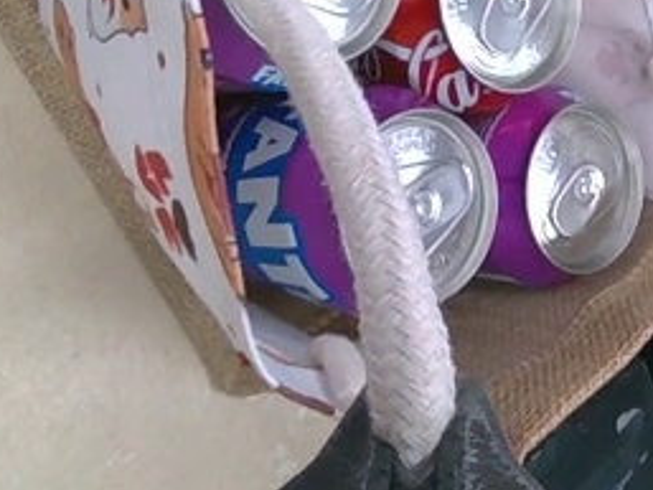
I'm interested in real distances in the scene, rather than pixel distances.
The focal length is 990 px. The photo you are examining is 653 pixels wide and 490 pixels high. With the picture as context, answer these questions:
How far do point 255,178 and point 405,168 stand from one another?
0.041 m

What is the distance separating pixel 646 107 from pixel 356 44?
0.109m

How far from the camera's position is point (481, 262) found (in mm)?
298

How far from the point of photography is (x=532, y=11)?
27.8cm

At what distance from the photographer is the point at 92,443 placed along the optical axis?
1.144 feet

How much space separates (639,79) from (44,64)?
186 mm

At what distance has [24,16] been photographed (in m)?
0.317

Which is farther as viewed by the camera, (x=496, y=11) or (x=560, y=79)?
(x=560, y=79)

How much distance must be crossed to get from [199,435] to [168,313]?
4.8 centimetres

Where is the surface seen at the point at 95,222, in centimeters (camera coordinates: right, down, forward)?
(-7.4, -0.8, 34.0)

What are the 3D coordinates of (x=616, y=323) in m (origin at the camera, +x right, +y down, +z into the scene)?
(0.082, 0.022, 0.272)

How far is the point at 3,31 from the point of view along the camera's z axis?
31.7 cm

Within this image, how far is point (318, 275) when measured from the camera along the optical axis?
0.263m

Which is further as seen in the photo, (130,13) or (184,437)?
(184,437)

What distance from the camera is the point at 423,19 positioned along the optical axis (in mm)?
265

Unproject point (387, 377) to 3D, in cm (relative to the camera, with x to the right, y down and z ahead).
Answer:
(0.8, 1.6, 11.8)

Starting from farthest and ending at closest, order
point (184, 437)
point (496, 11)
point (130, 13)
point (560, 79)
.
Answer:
point (184, 437) > point (560, 79) > point (496, 11) > point (130, 13)

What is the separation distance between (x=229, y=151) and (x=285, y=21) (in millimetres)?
147

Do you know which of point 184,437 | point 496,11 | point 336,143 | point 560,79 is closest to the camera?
point 336,143

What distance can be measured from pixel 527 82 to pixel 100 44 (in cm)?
11.6

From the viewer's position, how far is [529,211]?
0.947ft

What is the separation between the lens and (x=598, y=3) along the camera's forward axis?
0.302 metres
